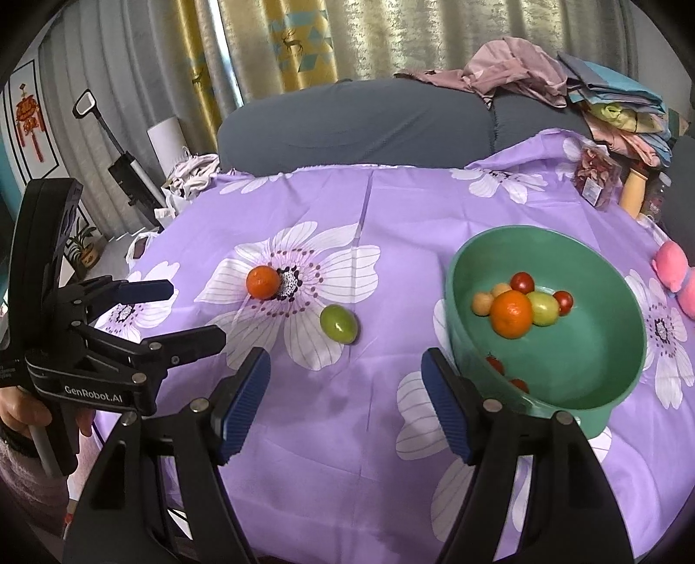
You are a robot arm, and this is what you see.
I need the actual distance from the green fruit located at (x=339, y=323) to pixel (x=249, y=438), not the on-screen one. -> 13.5 cm
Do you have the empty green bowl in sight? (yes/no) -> no
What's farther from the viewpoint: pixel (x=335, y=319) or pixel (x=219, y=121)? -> pixel (x=219, y=121)
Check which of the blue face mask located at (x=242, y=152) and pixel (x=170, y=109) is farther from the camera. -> I don't see the blue face mask anywhere in the frame.
